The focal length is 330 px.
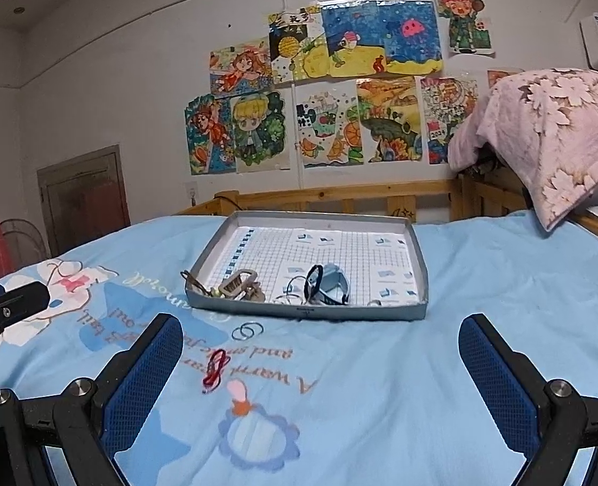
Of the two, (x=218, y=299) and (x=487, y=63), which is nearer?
(x=218, y=299)

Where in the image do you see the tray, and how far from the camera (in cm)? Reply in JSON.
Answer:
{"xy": [309, 311], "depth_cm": 43.4}

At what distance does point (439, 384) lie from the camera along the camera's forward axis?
25.0 centimetres

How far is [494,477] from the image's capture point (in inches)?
5.74

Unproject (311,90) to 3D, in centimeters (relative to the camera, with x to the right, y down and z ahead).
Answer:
(5.0, -65.4, 131.2)

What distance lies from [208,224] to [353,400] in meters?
0.514

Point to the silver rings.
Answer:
(247, 332)

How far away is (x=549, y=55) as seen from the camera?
3.283 feet

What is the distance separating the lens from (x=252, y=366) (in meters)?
0.331

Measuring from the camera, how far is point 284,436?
234 mm

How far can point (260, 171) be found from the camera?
1.464 metres

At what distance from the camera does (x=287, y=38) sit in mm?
1263

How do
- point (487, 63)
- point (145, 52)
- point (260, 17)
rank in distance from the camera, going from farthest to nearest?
point (145, 52) > point (260, 17) > point (487, 63)

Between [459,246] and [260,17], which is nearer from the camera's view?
[459,246]

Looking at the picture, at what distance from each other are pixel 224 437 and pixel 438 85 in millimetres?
1420

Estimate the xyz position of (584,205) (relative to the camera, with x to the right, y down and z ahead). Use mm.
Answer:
(582, -67, 481)

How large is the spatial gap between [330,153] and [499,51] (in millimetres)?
927

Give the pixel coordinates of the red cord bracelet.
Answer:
(215, 371)

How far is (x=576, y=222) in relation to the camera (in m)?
0.481

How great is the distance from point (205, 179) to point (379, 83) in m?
0.921
